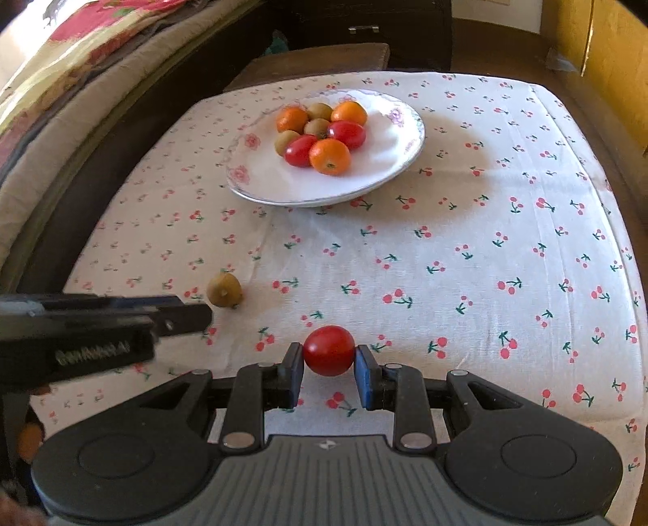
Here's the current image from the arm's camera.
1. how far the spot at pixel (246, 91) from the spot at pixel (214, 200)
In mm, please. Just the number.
261
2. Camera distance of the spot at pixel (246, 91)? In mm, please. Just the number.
407
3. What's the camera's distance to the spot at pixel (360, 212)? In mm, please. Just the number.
235
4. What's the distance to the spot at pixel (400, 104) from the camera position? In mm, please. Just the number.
252
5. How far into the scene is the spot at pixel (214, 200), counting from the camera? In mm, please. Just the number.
280
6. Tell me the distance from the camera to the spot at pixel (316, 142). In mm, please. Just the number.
249
